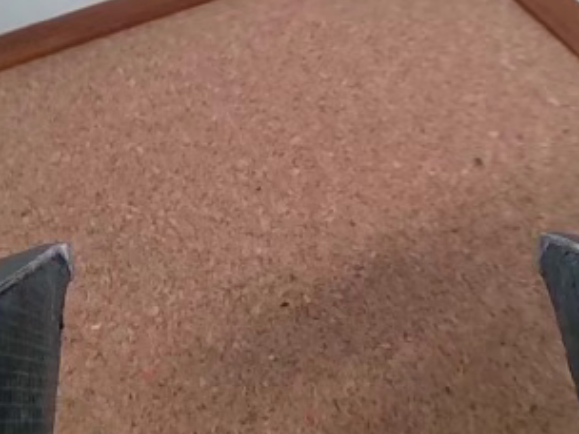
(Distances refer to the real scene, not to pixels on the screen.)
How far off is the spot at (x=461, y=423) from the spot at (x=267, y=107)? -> Just about 12.1 cm.
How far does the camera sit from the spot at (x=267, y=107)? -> 25.2 cm from the camera.
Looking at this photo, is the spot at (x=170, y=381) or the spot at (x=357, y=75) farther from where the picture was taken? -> That's the spot at (x=357, y=75).
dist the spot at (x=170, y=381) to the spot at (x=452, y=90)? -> roughly 13.6 cm
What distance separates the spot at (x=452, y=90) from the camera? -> The camera is 25.5 cm from the spot at (x=452, y=90).
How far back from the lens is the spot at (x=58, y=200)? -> 22.9 cm, roughly.
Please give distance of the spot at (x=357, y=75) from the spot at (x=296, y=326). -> Estimated: 10.2 cm.
